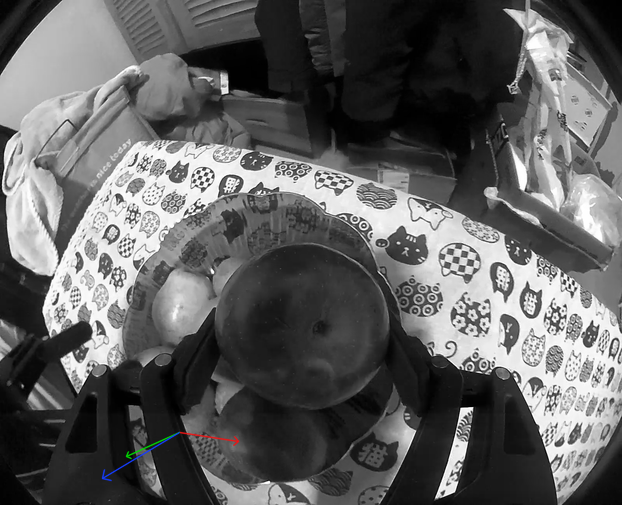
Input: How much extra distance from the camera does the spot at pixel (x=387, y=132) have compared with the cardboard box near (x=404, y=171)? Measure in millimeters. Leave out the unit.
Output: 99
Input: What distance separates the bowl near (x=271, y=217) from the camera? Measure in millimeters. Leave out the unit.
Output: 241
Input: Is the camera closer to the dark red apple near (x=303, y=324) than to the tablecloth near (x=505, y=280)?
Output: Yes
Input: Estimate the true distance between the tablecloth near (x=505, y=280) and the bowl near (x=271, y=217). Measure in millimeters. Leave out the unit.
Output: 240
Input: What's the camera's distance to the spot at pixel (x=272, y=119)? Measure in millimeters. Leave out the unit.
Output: 656
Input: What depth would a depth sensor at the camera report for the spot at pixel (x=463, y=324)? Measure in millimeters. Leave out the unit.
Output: 154
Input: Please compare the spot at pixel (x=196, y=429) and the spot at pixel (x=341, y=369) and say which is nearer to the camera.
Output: spot at pixel (x=341, y=369)
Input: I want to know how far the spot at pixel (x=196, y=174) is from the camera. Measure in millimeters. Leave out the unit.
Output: 289
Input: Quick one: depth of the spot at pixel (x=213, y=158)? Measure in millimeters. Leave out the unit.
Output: 285
